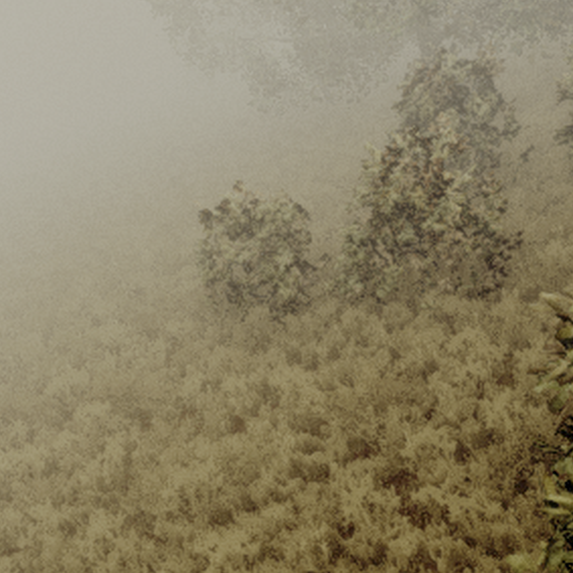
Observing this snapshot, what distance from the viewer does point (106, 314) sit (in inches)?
533

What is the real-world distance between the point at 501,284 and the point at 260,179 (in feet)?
40.9

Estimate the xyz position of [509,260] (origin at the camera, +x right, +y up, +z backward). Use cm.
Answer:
(321, 41, -922)

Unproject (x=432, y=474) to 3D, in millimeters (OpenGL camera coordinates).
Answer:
(1488, -1871, -6751)

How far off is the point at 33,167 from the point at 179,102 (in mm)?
18970

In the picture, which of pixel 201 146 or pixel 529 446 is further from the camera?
pixel 201 146

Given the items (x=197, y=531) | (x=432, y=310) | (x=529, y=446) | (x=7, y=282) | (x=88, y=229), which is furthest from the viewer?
(x=88, y=229)

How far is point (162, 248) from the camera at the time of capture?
16420mm

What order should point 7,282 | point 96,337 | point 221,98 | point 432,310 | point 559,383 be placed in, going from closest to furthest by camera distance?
point 559,383, point 432,310, point 96,337, point 7,282, point 221,98

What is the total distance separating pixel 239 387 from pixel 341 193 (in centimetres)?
893

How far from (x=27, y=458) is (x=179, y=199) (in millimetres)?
13565

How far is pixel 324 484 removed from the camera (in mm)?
7029

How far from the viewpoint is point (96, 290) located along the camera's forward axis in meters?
15.0

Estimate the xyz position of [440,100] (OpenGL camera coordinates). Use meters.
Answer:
(3.27, 3.98, -13.27)

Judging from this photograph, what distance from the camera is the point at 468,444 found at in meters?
6.87

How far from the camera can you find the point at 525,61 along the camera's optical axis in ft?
82.9

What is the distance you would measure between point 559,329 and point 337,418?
3737 millimetres

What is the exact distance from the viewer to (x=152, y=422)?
9368 mm

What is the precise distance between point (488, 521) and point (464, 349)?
2.81m

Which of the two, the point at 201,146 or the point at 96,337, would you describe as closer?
the point at 96,337

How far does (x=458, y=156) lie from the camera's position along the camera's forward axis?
501 inches

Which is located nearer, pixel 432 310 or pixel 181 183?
pixel 432 310
